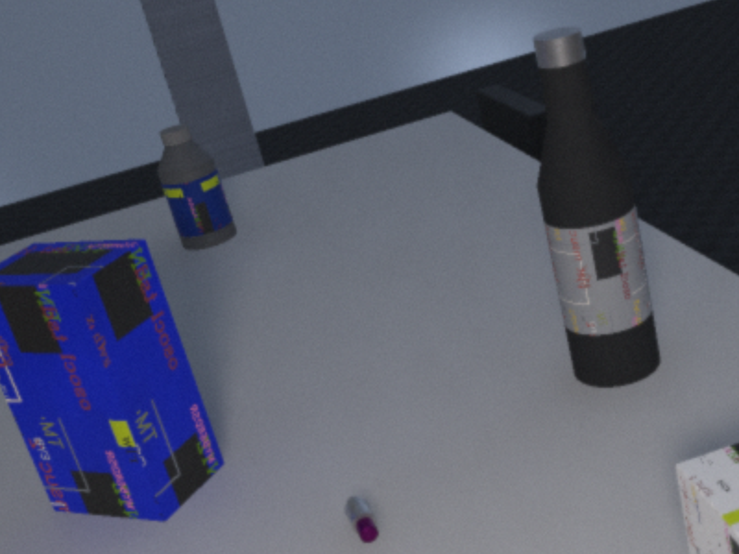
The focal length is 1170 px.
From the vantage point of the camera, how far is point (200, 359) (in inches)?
38.40

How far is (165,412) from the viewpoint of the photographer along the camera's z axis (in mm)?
752

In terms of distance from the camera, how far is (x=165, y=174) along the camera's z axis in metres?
1.215

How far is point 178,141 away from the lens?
3.973ft

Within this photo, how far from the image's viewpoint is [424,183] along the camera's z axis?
1.264 meters

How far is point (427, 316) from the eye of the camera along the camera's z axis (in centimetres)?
94.1

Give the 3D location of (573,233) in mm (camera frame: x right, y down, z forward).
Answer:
(128, -27, 723)

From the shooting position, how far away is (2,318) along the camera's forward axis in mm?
733

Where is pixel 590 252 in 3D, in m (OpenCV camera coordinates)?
(0.139, -0.016, 0.725)

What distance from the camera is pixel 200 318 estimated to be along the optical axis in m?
1.059

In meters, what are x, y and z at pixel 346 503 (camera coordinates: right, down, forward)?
(-0.013, 0.134, 0.694)

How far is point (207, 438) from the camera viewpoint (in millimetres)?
785
